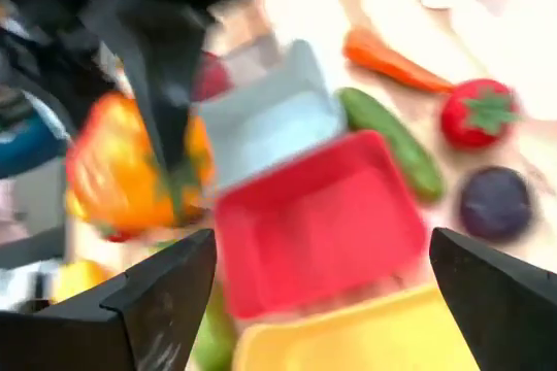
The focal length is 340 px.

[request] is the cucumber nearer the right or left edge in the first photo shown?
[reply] Right
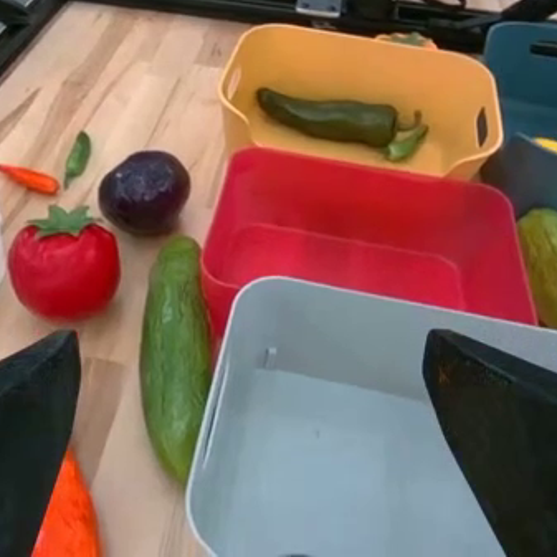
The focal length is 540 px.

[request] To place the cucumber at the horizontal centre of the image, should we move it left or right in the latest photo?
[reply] Right
